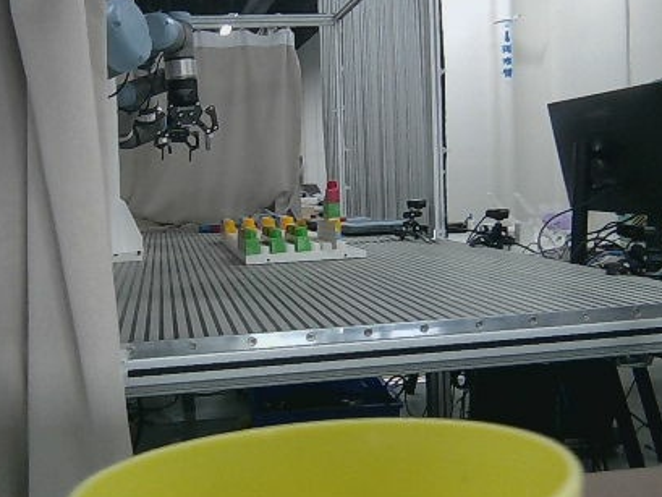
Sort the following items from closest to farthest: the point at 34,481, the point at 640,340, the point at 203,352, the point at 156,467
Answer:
the point at 156,467 → the point at 34,481 → the point at 203,352 → the point at 640,340

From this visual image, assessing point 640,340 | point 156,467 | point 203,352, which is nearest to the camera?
point 156,467

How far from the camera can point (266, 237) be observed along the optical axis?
73.01 inches

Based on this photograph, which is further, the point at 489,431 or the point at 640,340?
the point at 640,340

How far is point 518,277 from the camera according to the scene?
141.2cm

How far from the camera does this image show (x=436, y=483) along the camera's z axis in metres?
0.14

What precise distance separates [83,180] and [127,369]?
247mm

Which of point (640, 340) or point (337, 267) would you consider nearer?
point (640, 340)

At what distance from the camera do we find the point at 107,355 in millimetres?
854

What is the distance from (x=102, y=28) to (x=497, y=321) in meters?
0.65

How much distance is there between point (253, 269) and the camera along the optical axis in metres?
1.66

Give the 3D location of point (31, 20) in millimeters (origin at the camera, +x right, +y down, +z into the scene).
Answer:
(-345, -263, 836)

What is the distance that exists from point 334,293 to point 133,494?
3.843 ft

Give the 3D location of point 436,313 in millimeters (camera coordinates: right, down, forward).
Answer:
(149, 92, 1098)

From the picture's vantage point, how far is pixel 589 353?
1096 millimetres

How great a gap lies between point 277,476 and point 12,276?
2.624ft

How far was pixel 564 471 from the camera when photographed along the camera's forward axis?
118 mm

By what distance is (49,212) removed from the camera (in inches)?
33.52

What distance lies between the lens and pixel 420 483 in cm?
14.4

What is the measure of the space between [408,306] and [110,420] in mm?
485

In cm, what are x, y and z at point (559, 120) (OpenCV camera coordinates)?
(63.3, -35.8, 215.0)

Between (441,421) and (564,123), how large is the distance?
6.923 ft

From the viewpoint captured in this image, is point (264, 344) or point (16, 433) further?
point (264, 344)
